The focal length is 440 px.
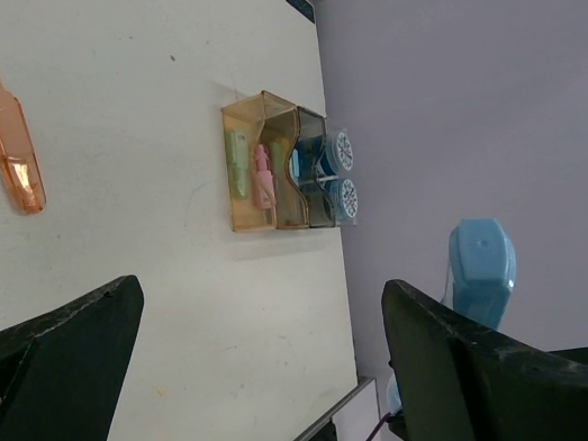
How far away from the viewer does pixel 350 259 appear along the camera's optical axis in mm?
861

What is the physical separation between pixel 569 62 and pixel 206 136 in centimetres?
56.7

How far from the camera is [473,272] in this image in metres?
0.122

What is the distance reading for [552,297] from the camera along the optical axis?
2.300 feet

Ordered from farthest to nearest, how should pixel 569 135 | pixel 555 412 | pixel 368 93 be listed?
pixel 368 93, pixel 569 135, pixel 555 412

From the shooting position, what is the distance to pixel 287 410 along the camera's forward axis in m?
0.585

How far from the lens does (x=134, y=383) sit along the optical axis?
38.0 cm

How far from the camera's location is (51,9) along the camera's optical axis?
0.356 meters

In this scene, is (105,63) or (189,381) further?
(189,381)

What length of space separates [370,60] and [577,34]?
32.2cm

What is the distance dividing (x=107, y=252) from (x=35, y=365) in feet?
1.020

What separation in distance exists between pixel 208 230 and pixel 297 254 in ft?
0.646

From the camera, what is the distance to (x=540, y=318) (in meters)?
0.710

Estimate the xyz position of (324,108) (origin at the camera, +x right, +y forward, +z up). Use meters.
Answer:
(0.054, 0.810, 0.202)

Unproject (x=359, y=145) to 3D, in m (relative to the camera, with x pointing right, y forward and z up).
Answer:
(0.123, 0.849, 0.141)

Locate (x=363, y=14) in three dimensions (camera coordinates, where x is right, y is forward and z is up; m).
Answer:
(0.129, 0.843, 0.385)

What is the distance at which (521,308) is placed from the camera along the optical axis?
0.723 meters

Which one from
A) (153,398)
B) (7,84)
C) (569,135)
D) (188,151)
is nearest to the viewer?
(7,84)

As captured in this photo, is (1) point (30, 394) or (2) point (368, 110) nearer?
(1) point (30, 394)

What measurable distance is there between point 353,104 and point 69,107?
59.1cm

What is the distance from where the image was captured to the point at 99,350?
0.113 metres

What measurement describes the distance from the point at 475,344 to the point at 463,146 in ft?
2.412

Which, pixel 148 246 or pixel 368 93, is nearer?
pixel 148 246
